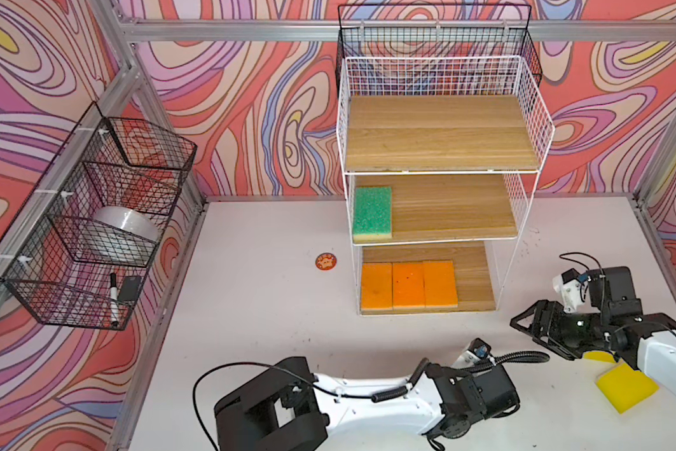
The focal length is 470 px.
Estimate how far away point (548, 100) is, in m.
1.059
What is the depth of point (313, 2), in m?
0.910
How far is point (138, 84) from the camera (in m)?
0.961
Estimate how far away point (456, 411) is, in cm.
57.8
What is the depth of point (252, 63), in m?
0.994
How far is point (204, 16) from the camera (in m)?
0.917
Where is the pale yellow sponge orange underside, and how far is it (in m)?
(440, 289), 1.024 m
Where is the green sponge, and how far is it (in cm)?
(372, 208), 84.6 cm
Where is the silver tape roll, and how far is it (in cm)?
(126, 228), 71.5 cm
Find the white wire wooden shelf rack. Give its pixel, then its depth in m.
(458, 144), 0.740 m
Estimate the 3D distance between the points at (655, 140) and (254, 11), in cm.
98.1
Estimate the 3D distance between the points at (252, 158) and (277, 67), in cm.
26.5
